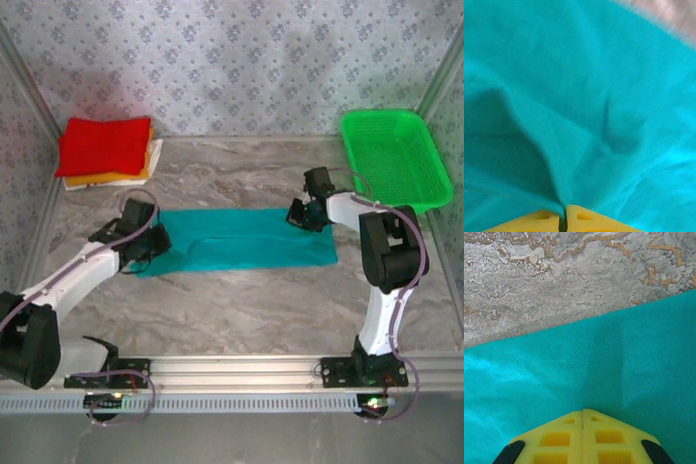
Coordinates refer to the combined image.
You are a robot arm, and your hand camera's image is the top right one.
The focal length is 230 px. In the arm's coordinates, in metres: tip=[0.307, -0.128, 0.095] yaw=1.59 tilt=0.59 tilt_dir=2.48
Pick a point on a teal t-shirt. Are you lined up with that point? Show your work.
Teal t-shirt: at (614, 109)
Going straight down, the gripper lands at: (528, 187)
Gap right in the picture ≈ 0.074 m
Gap up in the picture ≈ 0.053 m
Picture right, in the arm's axes = (cos(yaw), sin(yaw)) = (cos(1.59), sin(1.59)) = (-0.019, 1.000)
Picture up, in the arm's axes = (-sin(yaw), cos(yaw)) = (-1.000, -0.019)
Move = gap right × picture right + gap up × picture up = 0.074 × (-0.019, 1.000) + 0.053 × (-1.000, -0.019) = (-0.054, 0.073) m
New position = tip + move = (0.307, -0.128) + (-0.054, 0.073) = (0.253, -0.055) m
Length of the move = √((-0.054)² + 0.073²) = 0.091 m
Lined up (within 0.02 m)? 0.091 ≥ 0.02, so no
